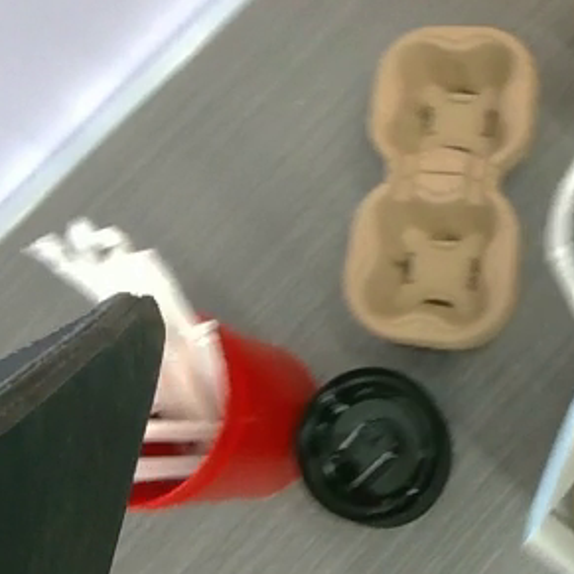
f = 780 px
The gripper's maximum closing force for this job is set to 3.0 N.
Question: To grasp the loose black lid at (371, 446), what opening width is needed? In mm, please. Roughly is fine. Digits only.
Answer: 90

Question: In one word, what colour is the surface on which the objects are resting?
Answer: Grey

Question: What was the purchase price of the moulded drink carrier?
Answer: The price of the drink carrier cannot be determined from the photo.

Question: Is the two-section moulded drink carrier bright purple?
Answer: No, it is tan.

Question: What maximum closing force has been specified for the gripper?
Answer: The maximum closing force specified for the gripper is 3.0 N.

